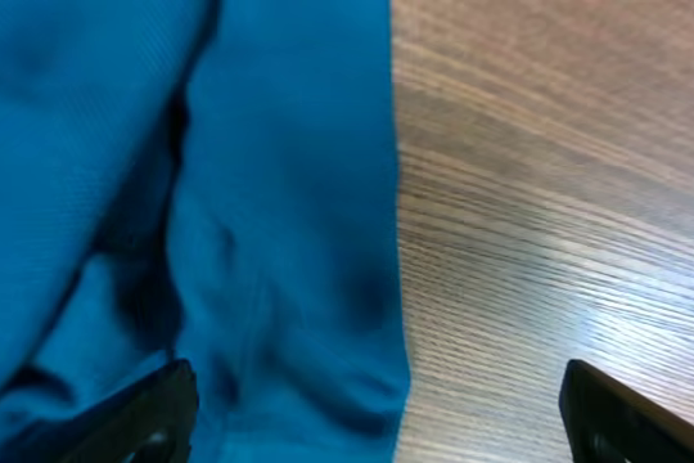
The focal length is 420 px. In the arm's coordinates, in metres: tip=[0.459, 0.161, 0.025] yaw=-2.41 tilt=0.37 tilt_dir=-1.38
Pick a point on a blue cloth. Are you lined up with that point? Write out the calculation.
Blue cloth: at (183, 143)
Where the gripper would land: (358, 327)
Error right in the image ≈ -0.048 m
Error up in the image ≈ 0.055 m
Image right, in the arm's axes = (cos(yaw), sin(yaw)) = (cos(-2.41), sin(-2.41)) = (-0.744, -0.668)
Image up, in the arm's axes = (-sin(yaw), cos(yaw)) = (0.668, -0.744)
Move = error right * image right + error up * image up = -0.048 * (-0.744, -0.668) + 0.055 * (0.668, -0.744) = (0.072, -0.009) m
Goal = tip + move = (0.459, 0.161) + (0.072, -0.009) = (0.531, 0.152) m
Distance to move = sqrt(0.072^2 + (-0.009)^2) = 0.073 m
Lined up (within 0.02 m)? 0.073 >= 0.02, so no
